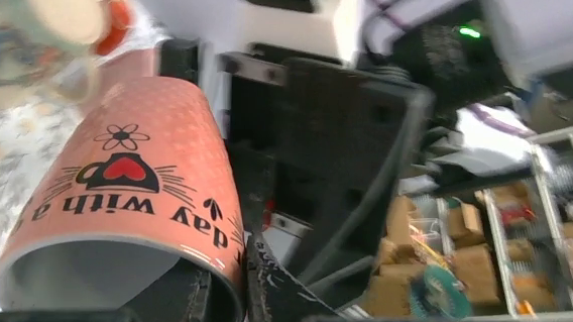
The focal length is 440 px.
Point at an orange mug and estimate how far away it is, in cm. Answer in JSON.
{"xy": [130, 210], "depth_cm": 10.3}
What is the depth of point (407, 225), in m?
3.436
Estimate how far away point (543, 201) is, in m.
3.300
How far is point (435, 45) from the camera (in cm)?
22.1
